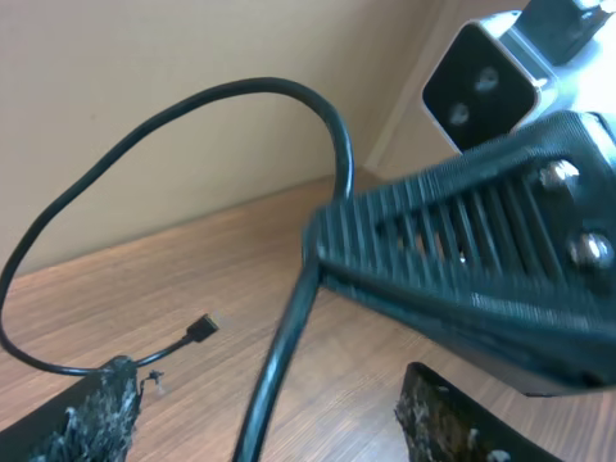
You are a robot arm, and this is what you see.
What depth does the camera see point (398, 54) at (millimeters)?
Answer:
818 mm
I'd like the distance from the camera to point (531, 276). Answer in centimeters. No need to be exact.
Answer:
10 cm
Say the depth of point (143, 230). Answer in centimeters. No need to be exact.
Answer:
60 cm
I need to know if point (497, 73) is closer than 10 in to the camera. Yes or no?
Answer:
yes
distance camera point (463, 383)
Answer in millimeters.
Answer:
596 mm
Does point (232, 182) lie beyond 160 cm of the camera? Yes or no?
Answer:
no
